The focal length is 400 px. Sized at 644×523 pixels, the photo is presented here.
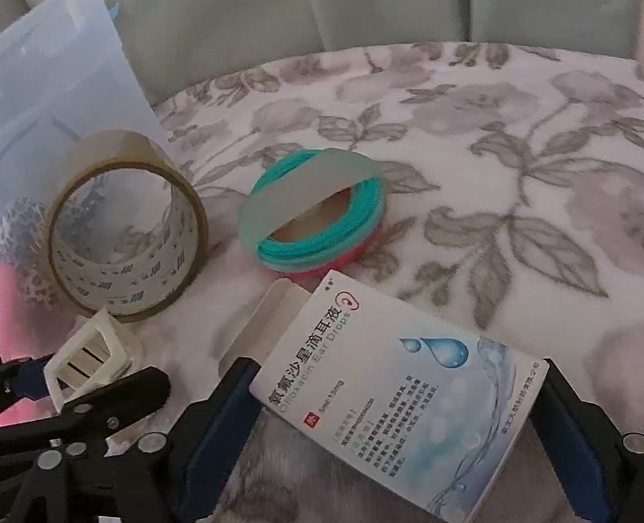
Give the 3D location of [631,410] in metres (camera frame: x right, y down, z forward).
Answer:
(0.097, 0.050, 0.092)

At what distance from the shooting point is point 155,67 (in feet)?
1.141

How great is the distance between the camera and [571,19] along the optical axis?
0.197 metres

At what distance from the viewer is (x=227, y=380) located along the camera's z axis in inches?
4.03

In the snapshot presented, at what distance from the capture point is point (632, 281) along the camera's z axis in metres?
0.116

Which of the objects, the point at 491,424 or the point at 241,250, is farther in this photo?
the point at 241,250

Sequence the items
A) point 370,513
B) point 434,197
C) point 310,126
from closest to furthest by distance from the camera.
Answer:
point 370,513 < point 434,197 < point 310,126

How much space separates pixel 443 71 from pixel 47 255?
10.37 inches

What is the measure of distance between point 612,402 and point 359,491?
0.287ft

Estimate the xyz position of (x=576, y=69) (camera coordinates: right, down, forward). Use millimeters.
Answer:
(170, -134, 207)

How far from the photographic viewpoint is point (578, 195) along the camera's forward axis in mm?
149

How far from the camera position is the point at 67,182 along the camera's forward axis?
14.2 centimetres

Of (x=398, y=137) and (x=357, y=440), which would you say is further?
(x=398, y=137)

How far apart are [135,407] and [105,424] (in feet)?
0.059

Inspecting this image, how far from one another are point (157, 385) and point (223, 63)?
0.986 feet

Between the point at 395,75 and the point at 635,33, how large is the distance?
19.0cm

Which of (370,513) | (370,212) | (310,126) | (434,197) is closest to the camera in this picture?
(370,513)

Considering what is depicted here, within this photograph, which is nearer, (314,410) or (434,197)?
(314,410)

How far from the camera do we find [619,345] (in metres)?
0.106

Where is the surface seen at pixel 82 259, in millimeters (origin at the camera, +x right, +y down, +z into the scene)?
(-141, 0, 202)

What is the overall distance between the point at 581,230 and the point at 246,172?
0.193 meters

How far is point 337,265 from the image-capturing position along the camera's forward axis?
161 mm

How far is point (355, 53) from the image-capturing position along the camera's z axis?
0.277 meters
